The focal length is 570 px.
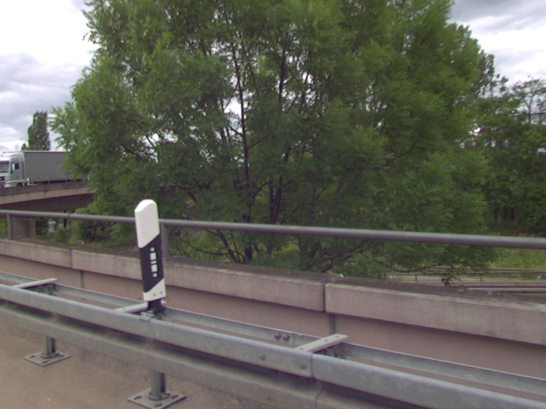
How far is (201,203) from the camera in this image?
7.00 meters

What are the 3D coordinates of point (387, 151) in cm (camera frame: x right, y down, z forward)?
(134, -63, 709)

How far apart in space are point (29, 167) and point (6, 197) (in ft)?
39.0

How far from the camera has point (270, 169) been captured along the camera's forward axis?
7290mm

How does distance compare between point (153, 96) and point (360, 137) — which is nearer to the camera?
point (153, 96)

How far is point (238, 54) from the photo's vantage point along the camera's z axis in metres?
6.83

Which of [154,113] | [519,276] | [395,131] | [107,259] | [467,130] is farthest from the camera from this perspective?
[107,259]

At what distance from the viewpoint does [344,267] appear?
27.5ft

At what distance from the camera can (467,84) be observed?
8969 mm

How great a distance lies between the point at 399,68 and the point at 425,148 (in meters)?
1.19

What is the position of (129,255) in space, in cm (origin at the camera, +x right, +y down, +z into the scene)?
(-1734, 590, 6784)

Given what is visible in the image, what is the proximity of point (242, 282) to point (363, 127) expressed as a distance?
35505 mm

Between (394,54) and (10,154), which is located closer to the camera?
(394,54)

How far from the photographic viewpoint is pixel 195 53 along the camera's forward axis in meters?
6.68

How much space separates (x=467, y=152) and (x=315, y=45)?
144 inches

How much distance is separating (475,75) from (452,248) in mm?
3236

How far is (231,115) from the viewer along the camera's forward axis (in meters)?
6.59

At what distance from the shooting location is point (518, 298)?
2325 centimetres

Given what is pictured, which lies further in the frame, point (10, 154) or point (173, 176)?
point (10, 154)

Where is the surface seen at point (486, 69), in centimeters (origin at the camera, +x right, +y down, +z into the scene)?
(336, -210, 957)

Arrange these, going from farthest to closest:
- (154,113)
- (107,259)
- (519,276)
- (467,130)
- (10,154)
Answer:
(107,259), (10,154), (519,276), (467,130), (154,113)

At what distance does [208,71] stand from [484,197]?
472cm

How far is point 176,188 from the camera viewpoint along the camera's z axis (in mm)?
6987
